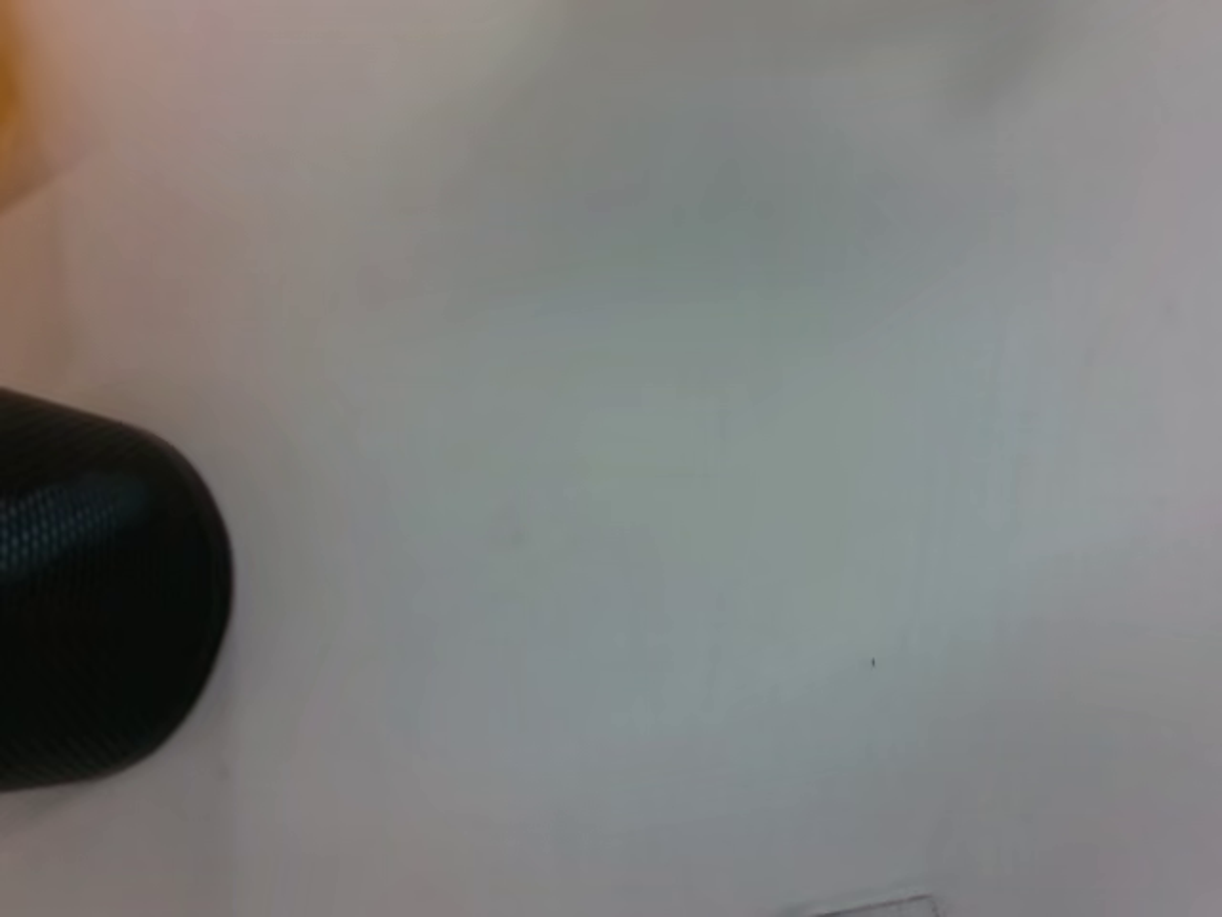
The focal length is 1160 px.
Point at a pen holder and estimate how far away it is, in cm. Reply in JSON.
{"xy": [94, 614], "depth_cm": 20.5}
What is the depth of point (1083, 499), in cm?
19.9
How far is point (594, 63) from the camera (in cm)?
23.8
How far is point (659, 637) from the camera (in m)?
0.216
